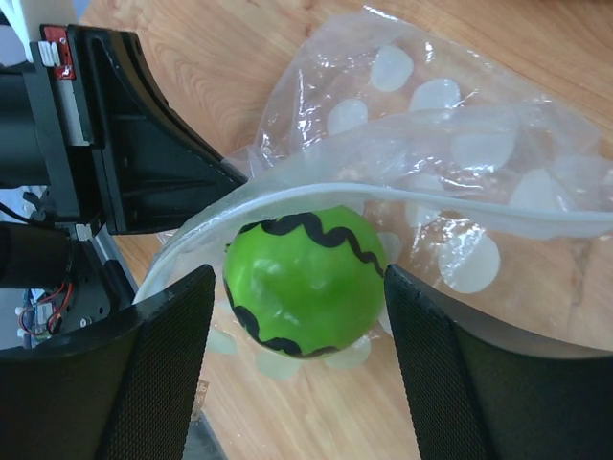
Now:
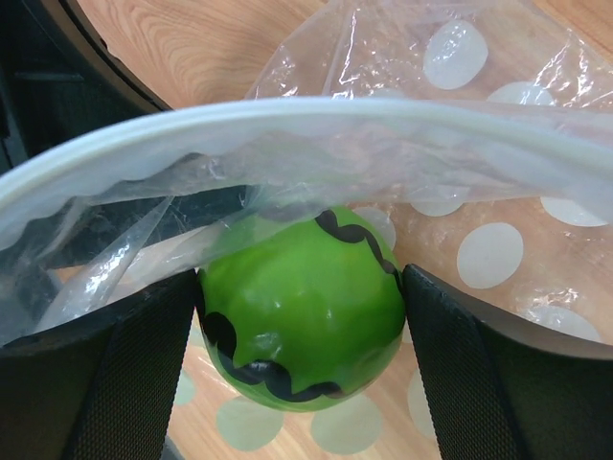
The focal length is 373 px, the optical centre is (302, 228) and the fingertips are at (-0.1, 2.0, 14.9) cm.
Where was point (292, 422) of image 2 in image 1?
[307, 364]
